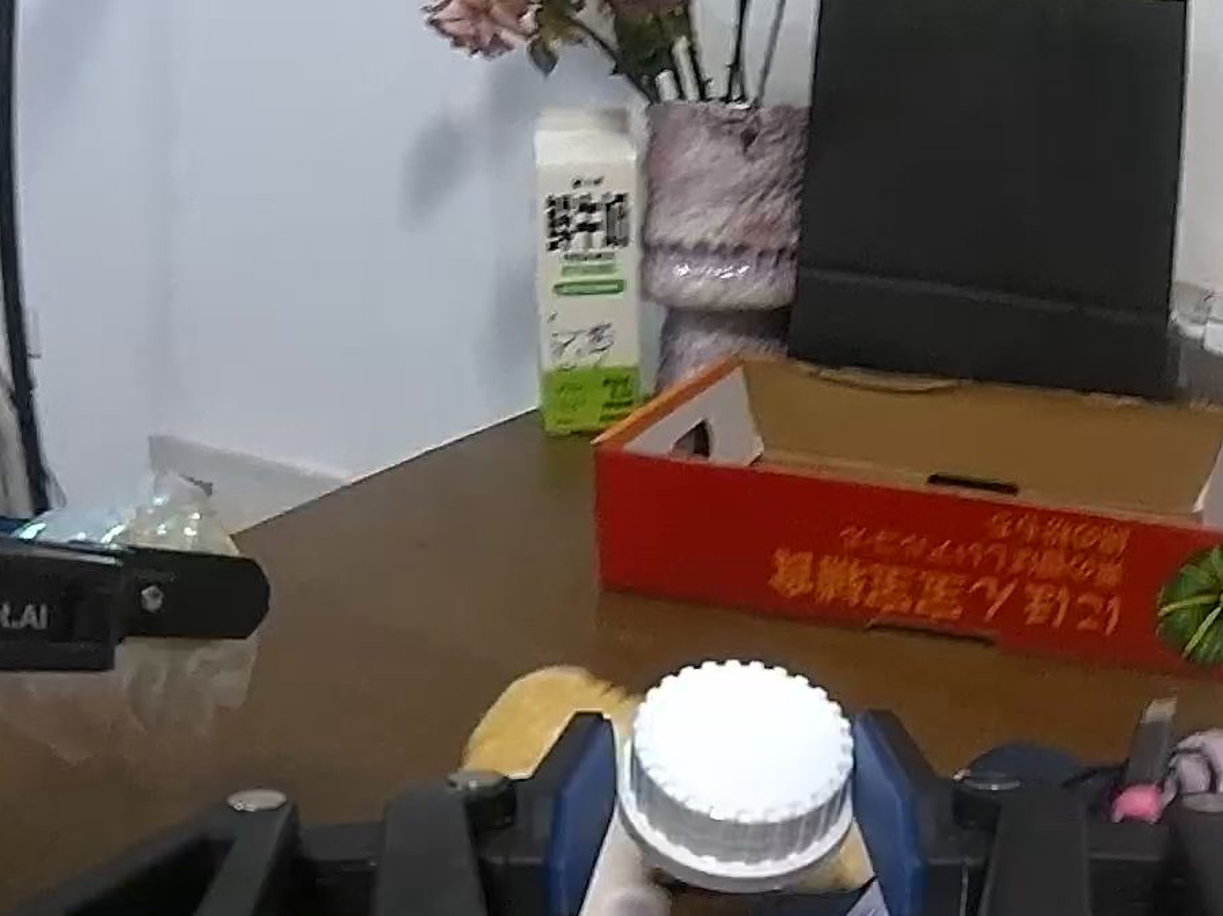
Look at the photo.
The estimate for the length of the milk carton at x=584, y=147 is 24.0 cm.
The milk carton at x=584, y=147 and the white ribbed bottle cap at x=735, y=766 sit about 63.4 cm from each other.
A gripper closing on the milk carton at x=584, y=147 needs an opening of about 7.2 cm.
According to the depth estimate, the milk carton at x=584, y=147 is 68.7 cm from the camera.
